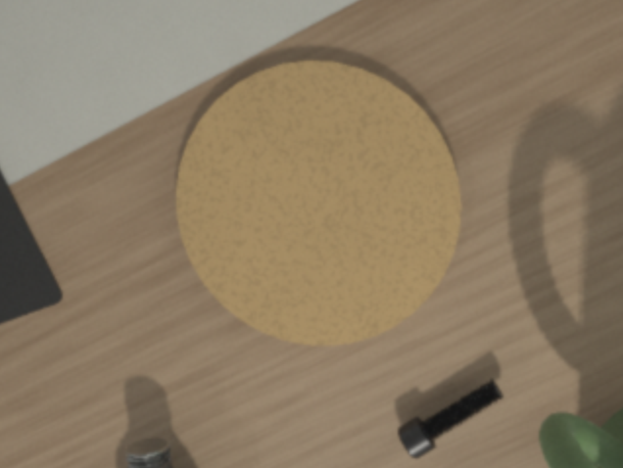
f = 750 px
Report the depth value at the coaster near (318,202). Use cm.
23.6 cm or so.
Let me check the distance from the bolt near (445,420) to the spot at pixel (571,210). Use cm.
My estimate is 7.9 cm.
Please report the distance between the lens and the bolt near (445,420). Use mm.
Roughly 237 mm.
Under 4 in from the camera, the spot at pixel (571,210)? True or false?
false
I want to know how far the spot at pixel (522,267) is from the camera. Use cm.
23.5 cm.
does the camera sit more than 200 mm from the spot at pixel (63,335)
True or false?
true
